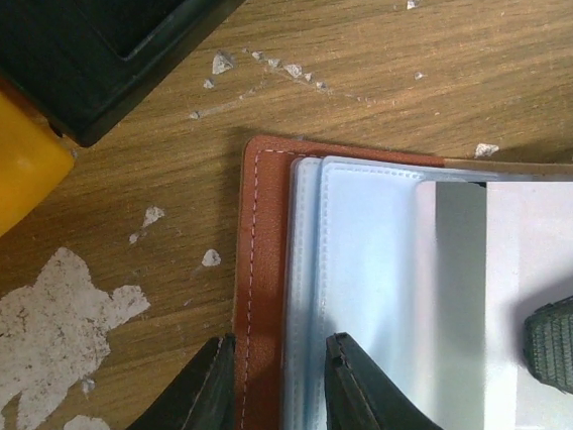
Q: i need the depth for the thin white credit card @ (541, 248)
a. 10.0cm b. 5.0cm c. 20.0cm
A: a. 10.0cm
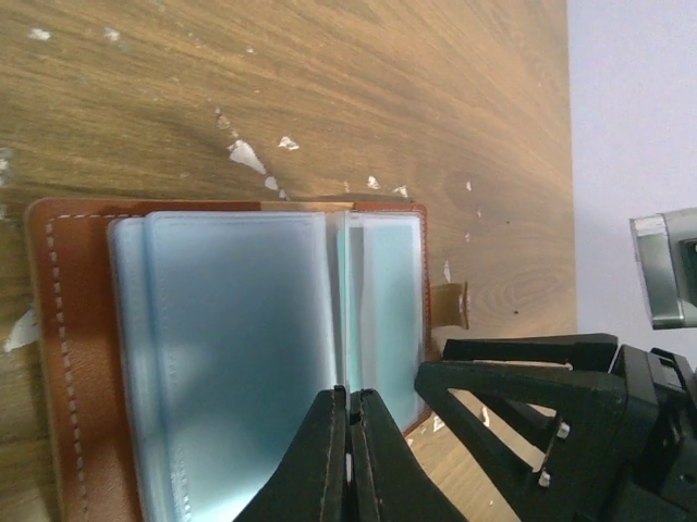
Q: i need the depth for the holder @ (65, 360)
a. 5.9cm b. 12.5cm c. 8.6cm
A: c. 8.6cm
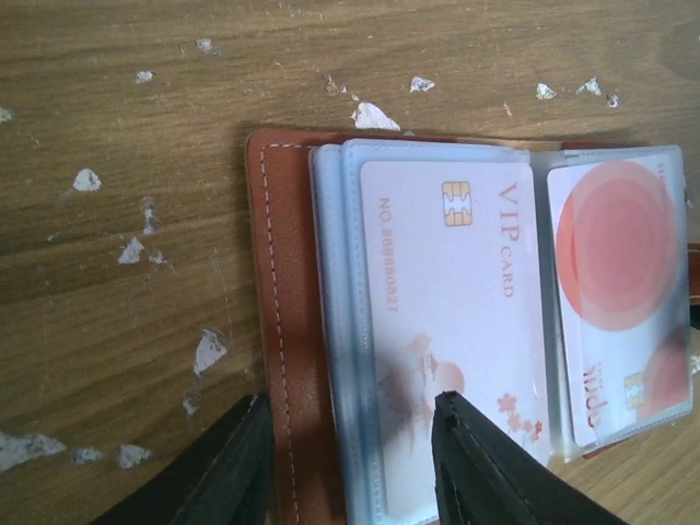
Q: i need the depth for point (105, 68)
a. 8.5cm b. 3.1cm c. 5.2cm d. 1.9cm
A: a. 8.5cm
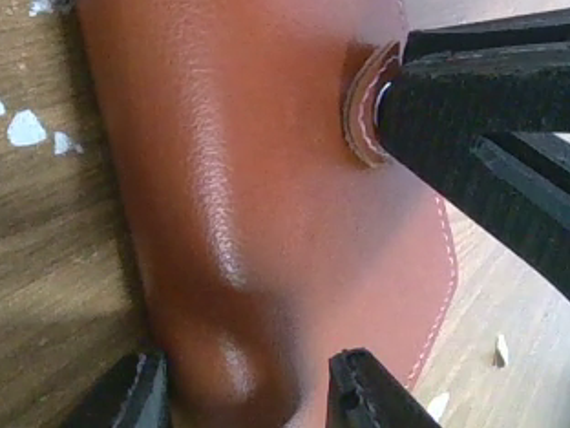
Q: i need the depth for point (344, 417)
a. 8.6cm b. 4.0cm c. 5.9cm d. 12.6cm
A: a. 8.6cm
